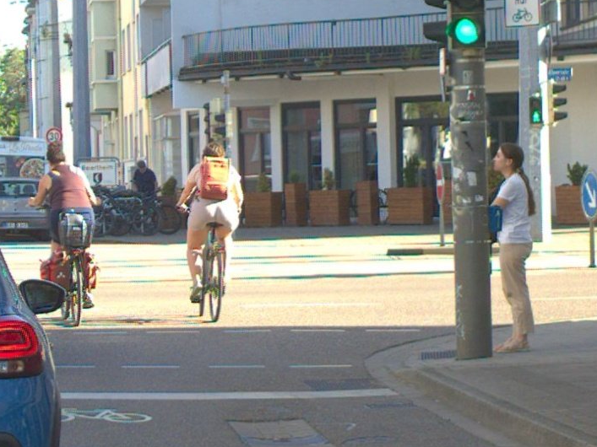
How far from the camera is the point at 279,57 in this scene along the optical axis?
72581 mm

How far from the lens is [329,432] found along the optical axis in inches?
710

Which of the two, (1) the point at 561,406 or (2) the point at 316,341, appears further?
(2) the point at 316,341

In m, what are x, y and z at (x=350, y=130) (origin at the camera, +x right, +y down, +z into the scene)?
(1.29, -2.27, 71.11)

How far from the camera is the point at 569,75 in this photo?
57.5 m

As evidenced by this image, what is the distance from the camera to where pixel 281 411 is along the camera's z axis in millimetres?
19310

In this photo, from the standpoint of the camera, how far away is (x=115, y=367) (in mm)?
22638

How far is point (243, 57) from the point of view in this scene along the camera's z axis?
72.7 meters

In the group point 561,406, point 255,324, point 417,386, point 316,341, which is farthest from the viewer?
point 255,324

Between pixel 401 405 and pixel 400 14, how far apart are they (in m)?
53.9

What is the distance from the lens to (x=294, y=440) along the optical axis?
17.7 metres

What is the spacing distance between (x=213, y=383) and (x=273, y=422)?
105 inches

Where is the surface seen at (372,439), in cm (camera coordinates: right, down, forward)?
(44, 129, 1741)

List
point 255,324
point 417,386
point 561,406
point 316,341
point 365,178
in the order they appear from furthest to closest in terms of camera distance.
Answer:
1. point 365,178
2. point 255,324
3. point 316,341
4. point 417,386
5. point 561,406

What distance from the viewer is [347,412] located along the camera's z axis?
19043 mm

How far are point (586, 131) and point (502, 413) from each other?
49.0 meters

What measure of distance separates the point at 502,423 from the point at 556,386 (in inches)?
35.5

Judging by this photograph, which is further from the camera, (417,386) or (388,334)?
(388,334)

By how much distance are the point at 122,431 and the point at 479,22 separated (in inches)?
2208

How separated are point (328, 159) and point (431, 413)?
2128 inches

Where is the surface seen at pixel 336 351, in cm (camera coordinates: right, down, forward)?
(32, 107, 2453)

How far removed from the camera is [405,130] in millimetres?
69355
